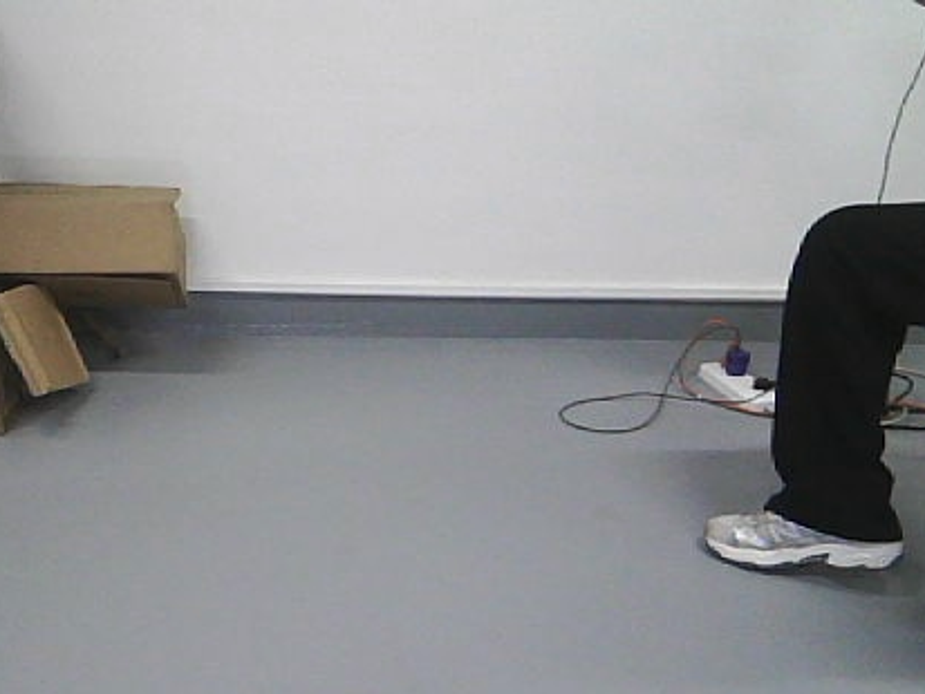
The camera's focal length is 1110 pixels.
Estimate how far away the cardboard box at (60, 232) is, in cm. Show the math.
Real span ~ 25.8 cm
Edge pixels: (60, 184), (60, 303)
Apparent span = 303 - 184 = 119 px
Depth = focal length * real span / apparent span = 1110 * 25.8 / 119 = 240.7 cm
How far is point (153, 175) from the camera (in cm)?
252.9
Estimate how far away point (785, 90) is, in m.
2.422
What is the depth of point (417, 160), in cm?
250.8
